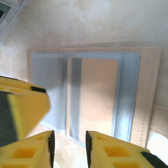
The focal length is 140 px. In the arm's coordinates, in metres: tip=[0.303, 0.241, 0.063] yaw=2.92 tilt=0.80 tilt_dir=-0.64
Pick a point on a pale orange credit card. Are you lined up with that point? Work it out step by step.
Pale orange credit card: at (97, 94)
Going straight down, the gripper lands at: (107, 116)
Offset right in the image: about -0.010 m
Offset up in the image: about 0.019 m
Image right, in the arm's axes = (cos(yaw), sin(yaw)) = (cos(2.92), sin(2.92)) = (-0.976, 0.220)
Image up, in the arm's axes = (-sin(yaw), cos(yaw)) = (-0.220, -0.976)
Move = offset right * image right + offset up * image up = -0.010 * (-0.976, 0.220) + 0.019 * (-0.220, -0.976) = (0.006, -0.021) m
New position = tip + move = (0.303, 0.241) + (0.006, -0.021) = (0.309, 0.220) m
Distance to move = sqrt(0.006^2 + (-0.021)^2) = 0.022 m
Lined up (within 0.02 m)? 0.022 >= 0.02, so no
